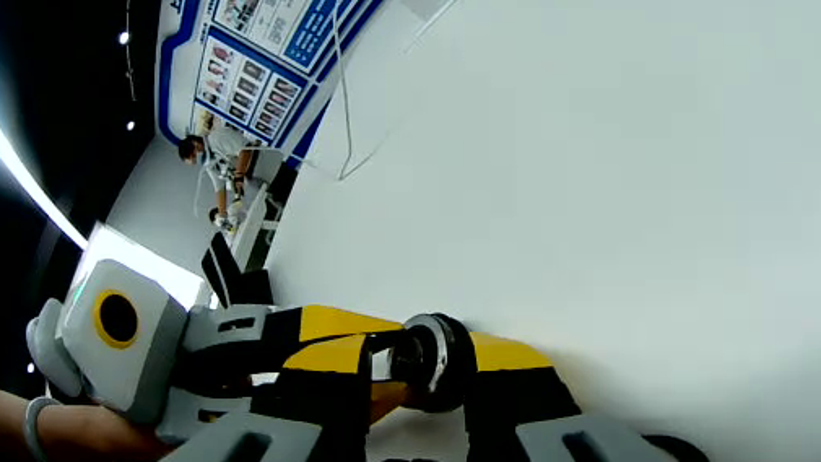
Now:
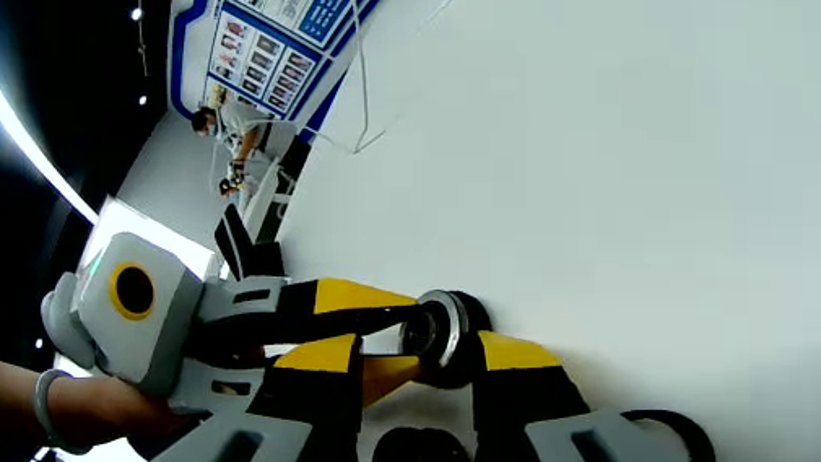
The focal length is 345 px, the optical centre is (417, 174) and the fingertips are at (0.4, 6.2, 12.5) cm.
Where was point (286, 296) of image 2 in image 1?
[271, 324]
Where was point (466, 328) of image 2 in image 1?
[453, 350]
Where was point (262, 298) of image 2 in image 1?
[247, 326]
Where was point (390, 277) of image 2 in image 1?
[376, 302]
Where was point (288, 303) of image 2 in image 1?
[273, 331]
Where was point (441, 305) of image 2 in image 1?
[427, 329]
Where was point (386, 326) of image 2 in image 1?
[374, 350]
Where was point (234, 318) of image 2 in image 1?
[219, 346]
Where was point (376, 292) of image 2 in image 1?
[362, 317]
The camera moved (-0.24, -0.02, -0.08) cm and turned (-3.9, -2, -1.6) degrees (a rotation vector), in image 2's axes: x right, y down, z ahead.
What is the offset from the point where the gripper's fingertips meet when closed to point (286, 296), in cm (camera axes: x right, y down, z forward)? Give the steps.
Match in image 1: (271, 324)
Lens distortion: too large to triangulate
Depth by eye ≈ 15.3 cm
Right of the camera ≈ -6.4 cm
Down from the camera ≈ 6.0 cm
Offset = (right, down, depth) - fingertips = (-6.4, 6.0, 15.3) - (0.4, 6.2, 12.5) = (-6.8, -0.2, 2.8) cm
Between the fingers? no
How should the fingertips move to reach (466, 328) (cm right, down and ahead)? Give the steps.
Match in image 1: (453, 350)
Lens distortion: too large to triangulate
Depth by eye ≈ 12.1 cm
Right of the camera ≈ 1.9 cm
Down from the camera ≈ 5.9 cm
Offset = (right, down, depth) - fingertips = (1.9, 5.9, 12.1) - (0.4, 6.2, 12.5) = (1.5, -0.3, -0.4) cm
Between the fingers? yes
